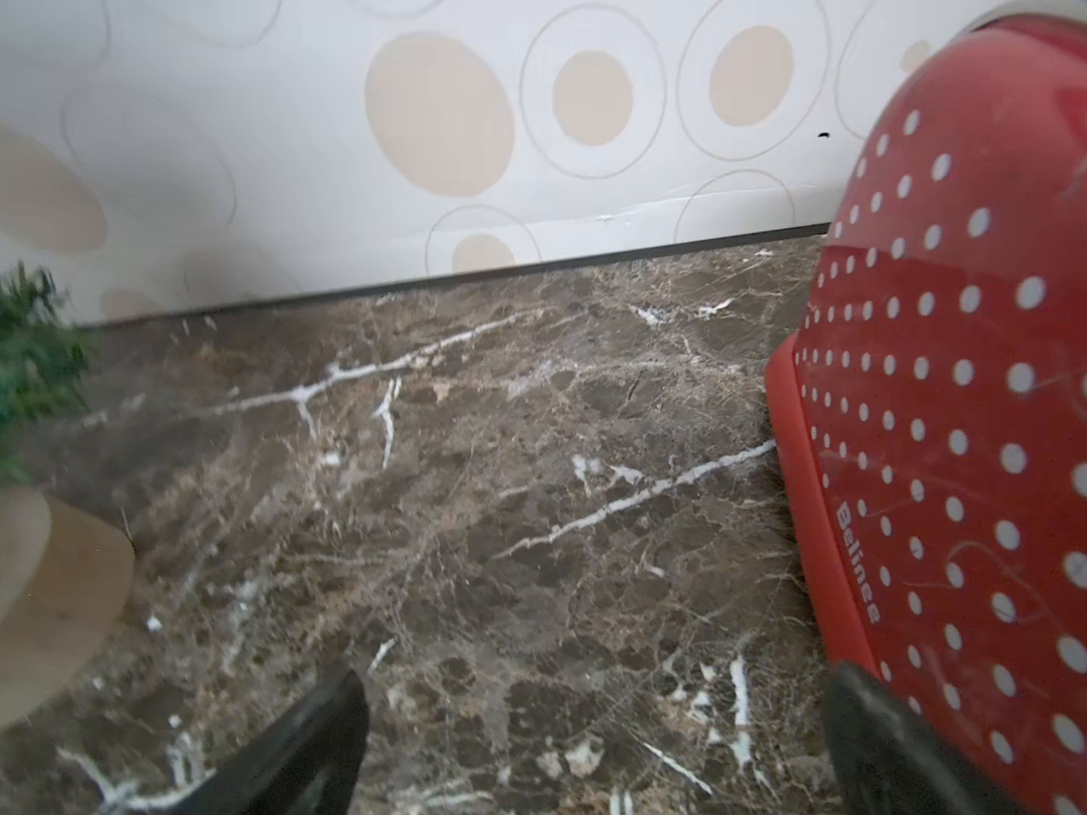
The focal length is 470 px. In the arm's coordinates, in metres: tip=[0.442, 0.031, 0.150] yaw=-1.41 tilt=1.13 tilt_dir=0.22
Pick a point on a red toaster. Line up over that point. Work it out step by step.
Red toaster: pixel (1055, 439)
Where the gripper would land: (635, 758)
Gap right in the image ≈ 0.096 m
Gap up in the image ≈ 0.039 m
Image right, in the arm's axes = (cos(yaw), sin(yaw)) = (cos(-1.41), sin(-1.41)) = (0.160, -0.987)
Image up, in the arm's axes = (-sin(yaw), cos(yaw)) = (0.987, 0.160)
Move = gap right × image right + gap up × image up = 0.096 × (0.160, -0.987) + 0.039 × (0.987, 0.160) = (0.054, -0.089) m
New position = tip + move = (0.442, 0.031) + (0.054, -0.089) = (0.496, -0.058) m
Distance to move = √(0.054² + (-0.089)²) = 0.104 m
Lined up to begin with (within 0.02 m)? 0.104 ≥ 0.02, so no
